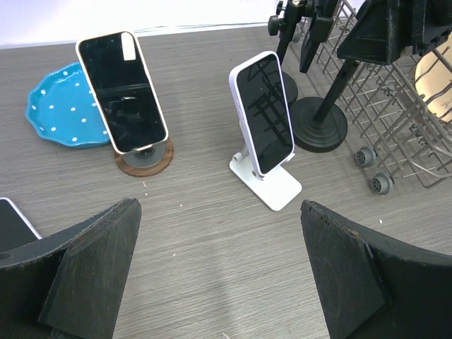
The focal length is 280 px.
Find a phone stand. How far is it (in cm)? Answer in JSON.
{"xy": [143, 164], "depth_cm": 42.9}
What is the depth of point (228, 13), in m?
0.661
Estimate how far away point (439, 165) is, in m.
0.484
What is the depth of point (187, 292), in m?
0.350
